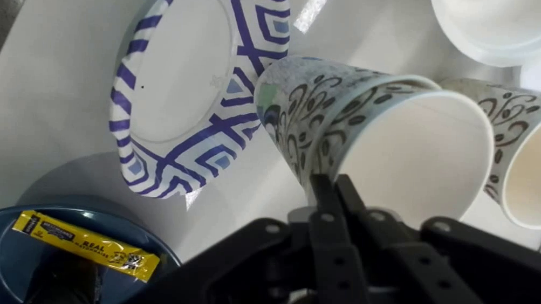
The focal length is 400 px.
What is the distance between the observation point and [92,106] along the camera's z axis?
0.907ft

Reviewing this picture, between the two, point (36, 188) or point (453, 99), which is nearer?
point (453, 99)

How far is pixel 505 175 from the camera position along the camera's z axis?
0.235 metres

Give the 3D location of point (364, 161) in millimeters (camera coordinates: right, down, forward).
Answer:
(52, 5, 220)

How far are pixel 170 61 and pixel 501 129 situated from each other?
0.715 ft

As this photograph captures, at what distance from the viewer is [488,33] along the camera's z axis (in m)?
0.285

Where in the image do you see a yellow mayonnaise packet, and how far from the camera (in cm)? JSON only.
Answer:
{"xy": [86, 247], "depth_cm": 30.5}

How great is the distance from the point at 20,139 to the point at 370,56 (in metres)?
0.265

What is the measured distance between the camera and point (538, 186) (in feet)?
0.942

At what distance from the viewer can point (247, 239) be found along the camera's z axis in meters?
0.114

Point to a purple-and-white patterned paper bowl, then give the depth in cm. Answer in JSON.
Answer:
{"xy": [182, 72], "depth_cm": 27.7}

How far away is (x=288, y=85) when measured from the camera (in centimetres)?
23.1

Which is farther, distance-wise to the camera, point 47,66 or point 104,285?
point 104,285

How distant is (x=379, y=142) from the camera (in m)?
0.216

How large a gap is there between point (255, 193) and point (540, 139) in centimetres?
22.0

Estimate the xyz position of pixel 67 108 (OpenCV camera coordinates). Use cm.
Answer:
(-14.2, -3.0, 27.3)

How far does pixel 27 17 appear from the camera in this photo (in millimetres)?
246

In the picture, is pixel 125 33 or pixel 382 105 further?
pixel 125 33

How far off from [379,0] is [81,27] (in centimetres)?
20.9
